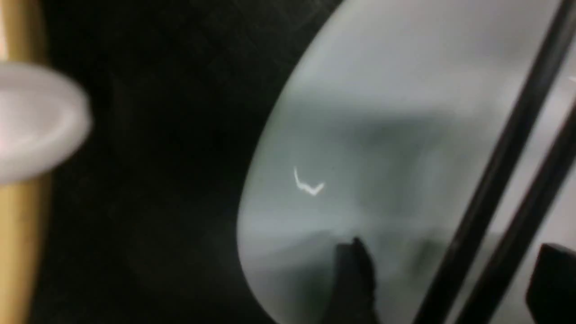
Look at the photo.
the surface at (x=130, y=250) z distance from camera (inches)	6.0
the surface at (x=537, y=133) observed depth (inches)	4.8
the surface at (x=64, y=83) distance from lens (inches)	5.4
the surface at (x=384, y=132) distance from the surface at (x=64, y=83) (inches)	4.2
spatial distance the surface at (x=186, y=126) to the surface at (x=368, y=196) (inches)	2.6
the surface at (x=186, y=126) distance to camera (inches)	5.5
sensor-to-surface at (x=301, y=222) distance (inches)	4.8
